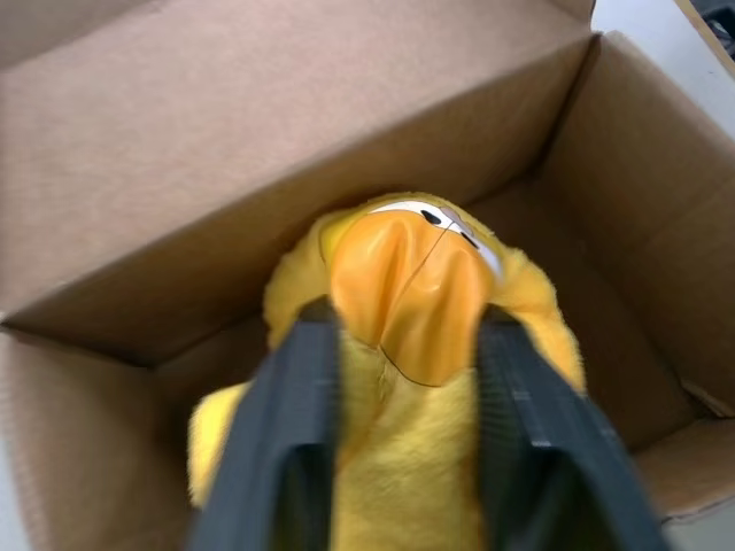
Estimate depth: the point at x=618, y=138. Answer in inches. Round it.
5 in
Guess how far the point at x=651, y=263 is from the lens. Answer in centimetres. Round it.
14 cm
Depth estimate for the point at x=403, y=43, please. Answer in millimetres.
116 mm
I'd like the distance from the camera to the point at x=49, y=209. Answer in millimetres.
110 mm
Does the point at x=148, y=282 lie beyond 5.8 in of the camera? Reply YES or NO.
NO
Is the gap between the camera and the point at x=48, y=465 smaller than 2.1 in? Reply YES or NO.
NO
